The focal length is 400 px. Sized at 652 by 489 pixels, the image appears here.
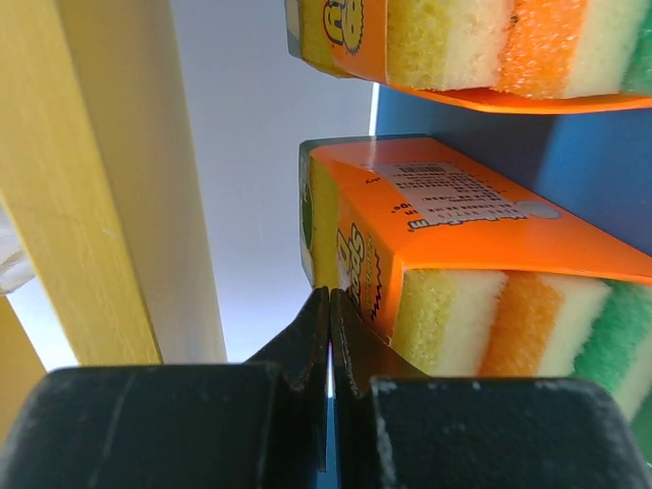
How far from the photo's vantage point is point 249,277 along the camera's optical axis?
15.81 inches

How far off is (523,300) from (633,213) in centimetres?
4.6

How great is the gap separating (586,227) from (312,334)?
0.086m

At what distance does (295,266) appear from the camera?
405mm

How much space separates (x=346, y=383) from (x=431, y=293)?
1.34 inches

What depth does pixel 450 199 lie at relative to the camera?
12.7 centimetres

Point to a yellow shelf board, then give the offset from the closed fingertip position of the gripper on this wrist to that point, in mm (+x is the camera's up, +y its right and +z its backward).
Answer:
(113,183), offset (27, -27, 98)

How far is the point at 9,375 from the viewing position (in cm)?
25.3

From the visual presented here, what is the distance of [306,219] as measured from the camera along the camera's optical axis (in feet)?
0.625

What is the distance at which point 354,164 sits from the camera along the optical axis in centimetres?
15.8

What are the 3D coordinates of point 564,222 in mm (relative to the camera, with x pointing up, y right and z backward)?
(8, 69, -118)

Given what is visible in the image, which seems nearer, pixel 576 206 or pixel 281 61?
pixel 576 206

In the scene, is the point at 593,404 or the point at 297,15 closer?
the point at 593,404

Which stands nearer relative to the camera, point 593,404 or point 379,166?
point 593,404

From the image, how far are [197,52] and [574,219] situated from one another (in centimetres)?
27.3

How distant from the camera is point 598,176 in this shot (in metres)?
0.116

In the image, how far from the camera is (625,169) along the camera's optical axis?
0.109 m

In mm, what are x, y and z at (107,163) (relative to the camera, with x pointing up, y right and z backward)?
(11, -28, -50)
